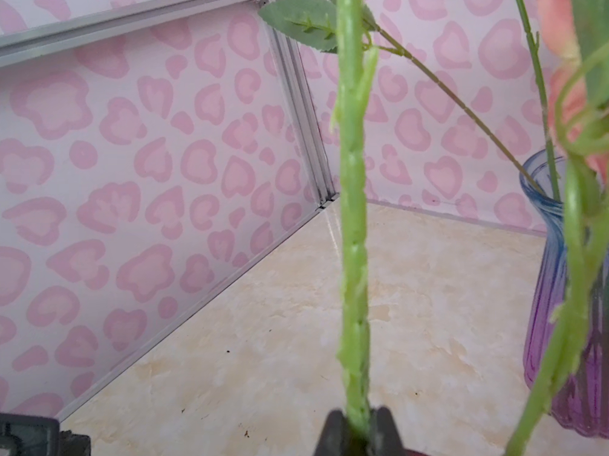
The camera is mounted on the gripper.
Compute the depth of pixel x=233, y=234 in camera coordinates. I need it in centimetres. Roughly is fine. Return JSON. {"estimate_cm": 79}
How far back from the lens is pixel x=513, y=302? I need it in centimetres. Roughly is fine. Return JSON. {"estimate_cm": 47}
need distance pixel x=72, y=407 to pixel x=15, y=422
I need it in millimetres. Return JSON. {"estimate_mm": 543}
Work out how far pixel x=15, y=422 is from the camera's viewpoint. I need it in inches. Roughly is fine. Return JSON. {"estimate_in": 7}
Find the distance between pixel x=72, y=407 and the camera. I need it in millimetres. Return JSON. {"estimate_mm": 642}
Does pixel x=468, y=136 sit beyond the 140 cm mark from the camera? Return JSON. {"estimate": false}
